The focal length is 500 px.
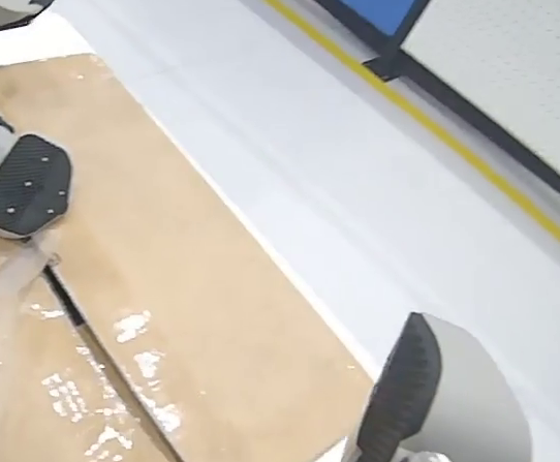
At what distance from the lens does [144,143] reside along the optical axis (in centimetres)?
31.2

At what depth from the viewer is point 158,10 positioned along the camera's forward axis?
2.048m

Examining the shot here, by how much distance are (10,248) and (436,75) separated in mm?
2384

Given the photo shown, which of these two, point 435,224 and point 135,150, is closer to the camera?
point 135,150

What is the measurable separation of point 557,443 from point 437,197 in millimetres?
890

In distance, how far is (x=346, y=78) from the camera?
2.282m

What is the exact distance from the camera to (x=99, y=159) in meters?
0.287

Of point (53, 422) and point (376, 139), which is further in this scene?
point (376, 139)

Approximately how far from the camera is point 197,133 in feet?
5.351

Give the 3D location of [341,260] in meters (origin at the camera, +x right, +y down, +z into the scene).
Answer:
(0.167, 0.105, 1.519)

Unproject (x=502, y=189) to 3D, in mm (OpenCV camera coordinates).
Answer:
(861, -140, 2192)

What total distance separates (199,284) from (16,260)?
9.3cm

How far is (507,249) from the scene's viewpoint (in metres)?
1.925

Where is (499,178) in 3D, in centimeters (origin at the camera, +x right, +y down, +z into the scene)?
(86.6, -18.9, 224.0)

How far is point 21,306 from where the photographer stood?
0.209 m

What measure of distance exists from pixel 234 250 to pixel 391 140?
6.195 feet

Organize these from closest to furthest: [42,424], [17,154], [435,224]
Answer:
[42,424], [17,154], [435,224]

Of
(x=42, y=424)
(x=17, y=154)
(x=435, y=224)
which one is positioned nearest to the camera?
(x=42, y=424)

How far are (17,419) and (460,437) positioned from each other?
0.169m

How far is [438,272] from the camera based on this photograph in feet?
5.513

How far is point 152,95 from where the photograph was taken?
5.468 ft

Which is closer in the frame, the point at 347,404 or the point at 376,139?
the point at 347,404

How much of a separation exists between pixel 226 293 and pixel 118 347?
6.9 centimetres
